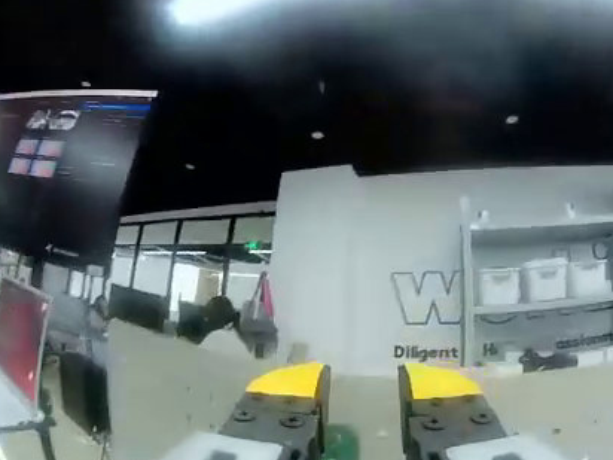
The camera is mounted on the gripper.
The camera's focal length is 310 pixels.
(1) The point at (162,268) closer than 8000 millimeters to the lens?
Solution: Yes.
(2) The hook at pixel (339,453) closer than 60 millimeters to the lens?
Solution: No.
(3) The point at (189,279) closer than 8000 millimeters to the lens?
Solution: Yes.
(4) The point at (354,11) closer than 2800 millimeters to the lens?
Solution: Yes.
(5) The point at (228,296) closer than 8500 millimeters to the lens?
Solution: Yes.
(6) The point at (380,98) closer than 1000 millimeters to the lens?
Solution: No.
